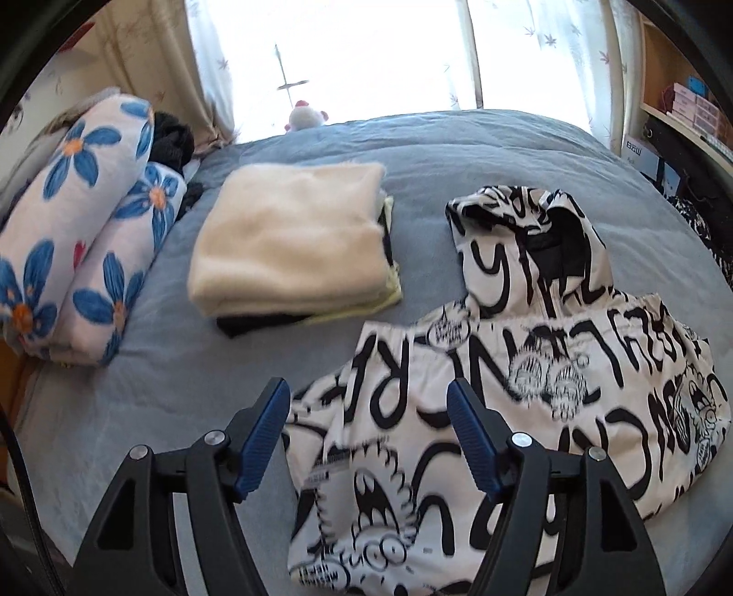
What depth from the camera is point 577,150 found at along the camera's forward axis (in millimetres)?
570

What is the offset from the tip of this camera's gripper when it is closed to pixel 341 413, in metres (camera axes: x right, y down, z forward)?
(-0.024, 0.073, 0.154)

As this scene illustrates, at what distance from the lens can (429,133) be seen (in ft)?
2.261

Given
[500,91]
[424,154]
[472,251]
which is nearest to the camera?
[472,251]

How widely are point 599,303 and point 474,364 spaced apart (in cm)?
22.9

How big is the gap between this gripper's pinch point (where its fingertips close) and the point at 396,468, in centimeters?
16.3

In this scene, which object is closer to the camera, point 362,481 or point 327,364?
point 362,481

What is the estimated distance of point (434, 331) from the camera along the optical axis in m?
0.326

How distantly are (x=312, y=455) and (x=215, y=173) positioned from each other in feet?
3.113

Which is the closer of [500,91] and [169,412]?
[169,412]

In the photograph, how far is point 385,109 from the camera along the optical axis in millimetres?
897

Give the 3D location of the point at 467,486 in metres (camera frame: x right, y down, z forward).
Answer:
(0.098, 0.167, 0.219)

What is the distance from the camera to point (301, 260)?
34.0 centimetres

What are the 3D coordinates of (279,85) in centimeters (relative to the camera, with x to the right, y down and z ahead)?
(-34.5, -90.7, 82.5)

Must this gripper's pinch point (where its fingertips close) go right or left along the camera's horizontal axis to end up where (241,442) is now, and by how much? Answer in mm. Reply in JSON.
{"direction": "left", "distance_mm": 38}

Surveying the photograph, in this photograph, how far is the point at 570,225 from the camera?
0.331 m

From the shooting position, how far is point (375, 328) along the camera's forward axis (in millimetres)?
334

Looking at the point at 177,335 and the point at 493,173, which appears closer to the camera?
the point at 177,335

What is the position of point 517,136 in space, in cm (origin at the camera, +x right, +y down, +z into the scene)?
(46.0, -52.4, 63.7)

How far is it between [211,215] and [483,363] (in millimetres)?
429

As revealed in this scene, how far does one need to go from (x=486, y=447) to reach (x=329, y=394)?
0.246 m

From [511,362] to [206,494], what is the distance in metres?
0.307

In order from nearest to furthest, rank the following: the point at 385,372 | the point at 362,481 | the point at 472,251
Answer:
the point at 362,481
the point at 385,372
the point at 472,251

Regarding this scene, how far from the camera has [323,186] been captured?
0.420 meters

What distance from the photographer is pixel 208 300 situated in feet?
1.070

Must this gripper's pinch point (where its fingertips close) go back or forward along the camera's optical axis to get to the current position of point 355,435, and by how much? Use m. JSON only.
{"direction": "forward", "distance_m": 0.135}

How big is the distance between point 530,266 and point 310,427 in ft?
1.113
